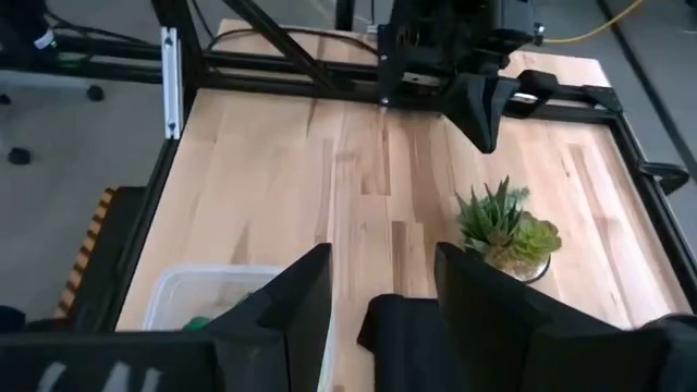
- How big is the sideways gap from the hand to the container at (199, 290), and which way?
a) 176 millimetres left
b) 176 millimetres right
- a
- How far ahead of the fingertips, along the gripper's axis, is the container?
a) 218 millimetres
b) 416 millimetres
- a
- In the wrist-mounted camera's frame, is an up or a down shift needed to point at the container?
a) down
b) up
- a
